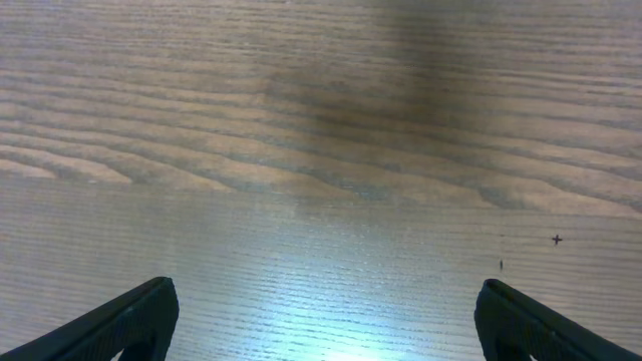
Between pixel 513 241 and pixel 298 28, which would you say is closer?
pixel 513 241

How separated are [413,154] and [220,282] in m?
0.155

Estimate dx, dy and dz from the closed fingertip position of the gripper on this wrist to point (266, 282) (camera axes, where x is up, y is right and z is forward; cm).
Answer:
(-3.4, -3.7, 12.2)

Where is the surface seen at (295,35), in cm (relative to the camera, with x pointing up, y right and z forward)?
(10.3, -2.0, 23.0)

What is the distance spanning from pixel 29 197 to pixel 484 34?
1.124ft

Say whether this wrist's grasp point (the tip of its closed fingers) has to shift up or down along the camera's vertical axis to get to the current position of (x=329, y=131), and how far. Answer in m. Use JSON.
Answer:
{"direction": "up", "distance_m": 0.067}

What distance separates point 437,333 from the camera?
0.205 m

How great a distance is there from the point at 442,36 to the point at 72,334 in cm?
24.2

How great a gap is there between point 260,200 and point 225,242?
0.037 metres

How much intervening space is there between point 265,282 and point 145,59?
0.601ft

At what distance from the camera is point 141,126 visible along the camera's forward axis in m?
0.234

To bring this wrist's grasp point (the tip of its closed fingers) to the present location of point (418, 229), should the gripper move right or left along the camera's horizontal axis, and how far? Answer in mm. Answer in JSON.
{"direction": "right", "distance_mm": 63}

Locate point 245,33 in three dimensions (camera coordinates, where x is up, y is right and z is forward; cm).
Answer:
(10.6, -5.6, 23.4)

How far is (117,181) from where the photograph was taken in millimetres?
231

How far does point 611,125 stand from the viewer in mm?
207

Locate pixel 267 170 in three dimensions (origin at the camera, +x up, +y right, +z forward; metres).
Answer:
(0.007, -0.039, 0.223)

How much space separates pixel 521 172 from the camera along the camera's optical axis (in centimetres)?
20.9

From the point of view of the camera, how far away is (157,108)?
23.4 cm

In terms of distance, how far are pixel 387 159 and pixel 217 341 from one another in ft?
0.545

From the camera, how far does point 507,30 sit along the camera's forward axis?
0.218 m

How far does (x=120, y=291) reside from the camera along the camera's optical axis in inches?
8.82

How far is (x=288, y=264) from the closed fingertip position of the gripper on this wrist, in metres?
0.125

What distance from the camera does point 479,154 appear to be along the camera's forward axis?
212mm

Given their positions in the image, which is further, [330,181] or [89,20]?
[89,20]
